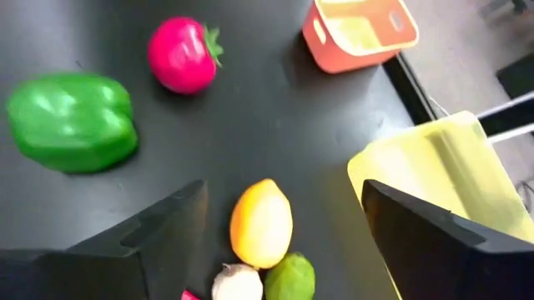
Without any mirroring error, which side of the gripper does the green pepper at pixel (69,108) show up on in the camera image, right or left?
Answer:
left
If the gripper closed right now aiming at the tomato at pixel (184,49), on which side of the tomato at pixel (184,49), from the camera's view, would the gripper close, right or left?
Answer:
right
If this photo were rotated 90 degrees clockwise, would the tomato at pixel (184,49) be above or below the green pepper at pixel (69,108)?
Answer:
below
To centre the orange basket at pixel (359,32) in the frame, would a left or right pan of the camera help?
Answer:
right
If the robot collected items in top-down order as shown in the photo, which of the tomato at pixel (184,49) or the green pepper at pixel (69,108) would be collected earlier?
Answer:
the tomato
